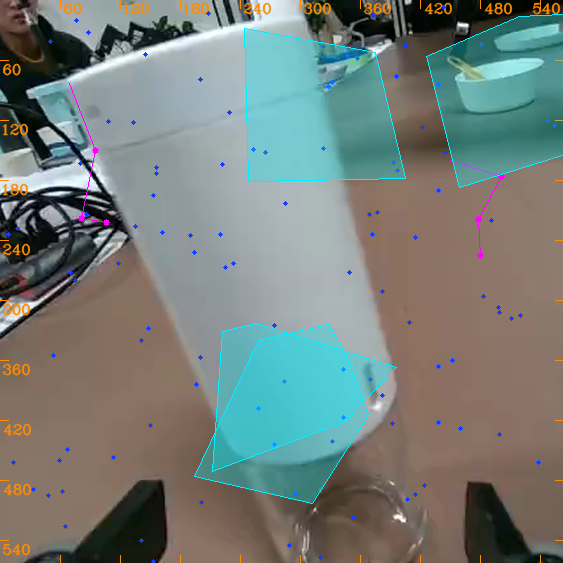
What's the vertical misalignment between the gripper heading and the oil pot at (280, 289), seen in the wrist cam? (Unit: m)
up 0.062
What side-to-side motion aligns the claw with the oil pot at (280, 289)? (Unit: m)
left 0.008
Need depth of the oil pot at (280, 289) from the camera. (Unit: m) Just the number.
0.128
